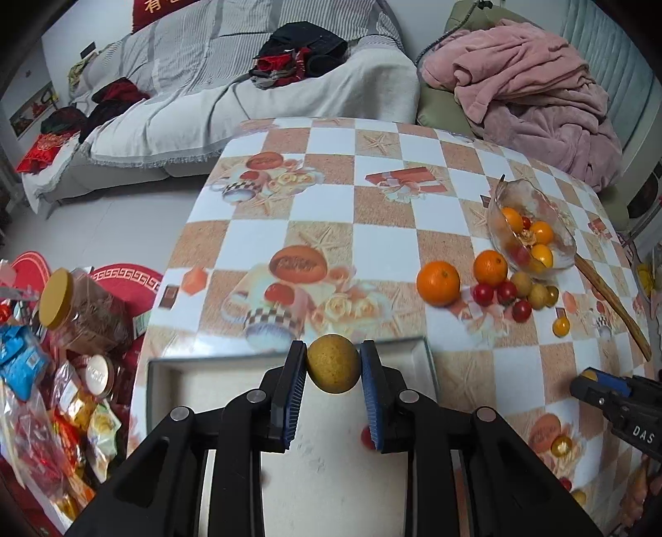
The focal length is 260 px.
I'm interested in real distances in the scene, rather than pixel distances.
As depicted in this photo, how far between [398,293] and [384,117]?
601mm

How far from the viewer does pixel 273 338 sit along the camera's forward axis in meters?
0.201

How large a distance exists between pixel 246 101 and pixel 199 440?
0.877m

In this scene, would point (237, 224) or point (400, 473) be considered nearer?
point (400, 473)

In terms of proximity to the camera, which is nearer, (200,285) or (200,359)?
(200,359)

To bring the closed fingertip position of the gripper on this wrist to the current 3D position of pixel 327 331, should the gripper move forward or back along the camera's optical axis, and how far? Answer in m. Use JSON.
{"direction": "forward", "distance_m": 0.075}

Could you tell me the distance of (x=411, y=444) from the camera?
0.205 feet

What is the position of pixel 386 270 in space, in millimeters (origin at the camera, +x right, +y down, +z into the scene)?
(49, -11, 232)

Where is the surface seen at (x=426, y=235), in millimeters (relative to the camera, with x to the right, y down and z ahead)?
(98, -49, 252)

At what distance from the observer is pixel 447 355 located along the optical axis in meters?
0.194

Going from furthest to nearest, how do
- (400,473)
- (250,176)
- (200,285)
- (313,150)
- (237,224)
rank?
(313,150), (250,176), (237,224), (200,285), (400,473)

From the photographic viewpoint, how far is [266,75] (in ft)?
1.974

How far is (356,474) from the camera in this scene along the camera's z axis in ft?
0.482

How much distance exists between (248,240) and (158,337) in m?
0.133

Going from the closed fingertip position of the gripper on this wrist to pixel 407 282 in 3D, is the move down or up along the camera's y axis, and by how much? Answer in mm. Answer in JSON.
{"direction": "up", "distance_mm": 35}

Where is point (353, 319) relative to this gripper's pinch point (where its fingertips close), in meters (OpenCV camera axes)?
(0.017, -0.004, 0.080)

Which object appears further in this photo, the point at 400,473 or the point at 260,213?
the point at 260,213

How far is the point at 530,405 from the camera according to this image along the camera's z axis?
6.56 inches

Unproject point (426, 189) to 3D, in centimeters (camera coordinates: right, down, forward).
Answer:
(11.5, -11.6, 28.8)

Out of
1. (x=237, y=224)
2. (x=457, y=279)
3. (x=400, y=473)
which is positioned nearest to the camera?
(x=400, y=473)

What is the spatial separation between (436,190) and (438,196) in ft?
0.037

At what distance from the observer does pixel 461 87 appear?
0.492 meters

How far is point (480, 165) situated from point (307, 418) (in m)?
0.402

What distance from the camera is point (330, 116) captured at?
59.4cm

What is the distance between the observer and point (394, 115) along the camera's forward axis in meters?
0.571

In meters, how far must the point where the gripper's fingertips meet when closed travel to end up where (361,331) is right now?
0.079

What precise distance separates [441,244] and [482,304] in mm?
76
